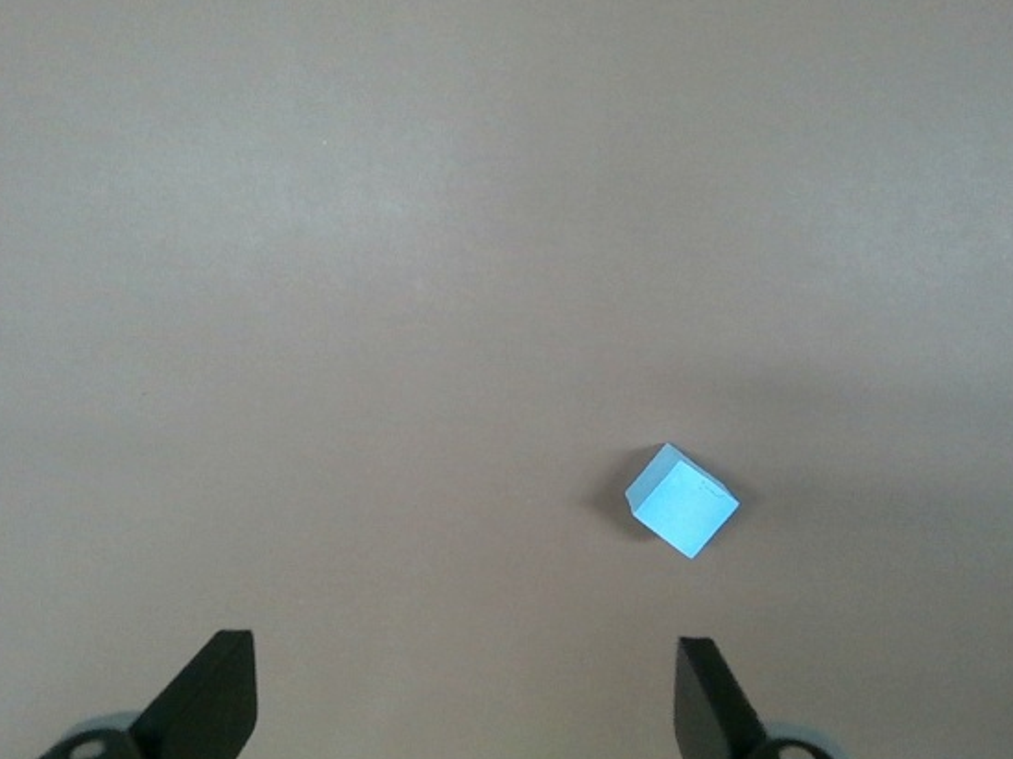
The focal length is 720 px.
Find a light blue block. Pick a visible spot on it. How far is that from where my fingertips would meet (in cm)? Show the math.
Where the fingertips would meet: at (466, 677), depth ≈ 16.4 cm
Light blue block: at (679, 501), depth ≈ 56.7 cm
Ahead = object depth - fingertip depth = 56.7 - 16.4 = 40.3 cm
Right of the fingertips ≈ 14.4 cm
Down from the fingertips ≈ 1.3 cm
Distance = √(ahead² + right² + down²) = √(40.3² + 14.4² + 1.3²) = 42.8 cm
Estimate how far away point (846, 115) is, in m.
0.57
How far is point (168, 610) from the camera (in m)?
0.67
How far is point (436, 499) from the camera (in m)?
0.64
